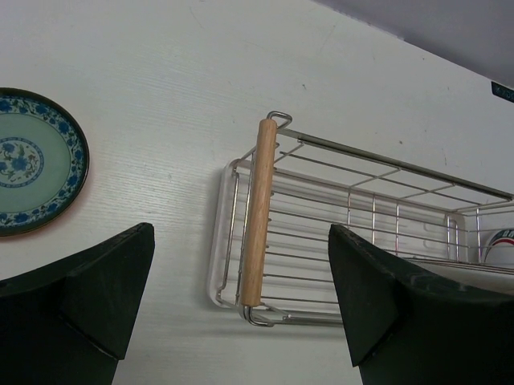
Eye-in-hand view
- How far apart are the jaw tips and the rack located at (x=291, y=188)?
- The rack lies roughly 12.1 inches from the fingertips.
- right of the claw: the blue-patterned plate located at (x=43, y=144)?
- no
- The wooden handle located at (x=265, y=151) — left of the gripper or not?
- no
